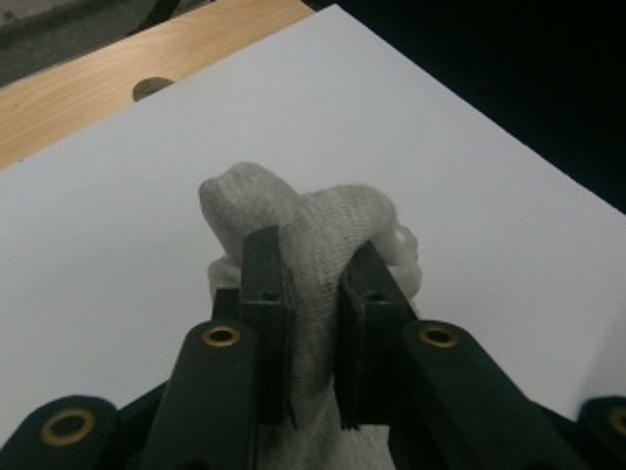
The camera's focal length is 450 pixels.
What's the range from the camera to pixel <498, 129>? Roughly is fine. Tell me briefly. Answer: Pixel <498, 129> has a depth from the camera of 50 centimetres.
What's the range from the camera to pixel <227, 90>? Roughly is fine. Tell me briefly. Answer: Pixel <227, 90> has a depth from the camera of 43 centimetres.
What's the range from the camera to pixel <229, 379>? Roughly is fine. Tell me briefly. Answer: Pixel <229, 379> has a depth from the camera of 6 centimetres.
What's the range from the camera to the grey fabric at <315, 244>? Roughly is fine. Answer in a sentence. Answer: The grey fabric at <315, 244> has a depth from the camera of 9 centimetres.
What's the range from the camera to pixel <387, 310>? Roughly is fine. Tell me briefly. Answer: Pixel <387, 310> has a depth from the camera of 8 centimetres.
What's the range from the camera to pixel <229, 433>? Roughly is fine. Tell me briefly. Answer: Pixel <229, 433> has a depth from the camera of 5 centimetres.
Tell me the distance between the camera and pixel <541, 269>. Roughly is fine. Tell me briefly. Answer: Pixel <541, 269> is at a depth of 42 centimetres.
Check whether the distance from the camera to pixel <169, 25> exceeds 90 centimetres. Answer: No
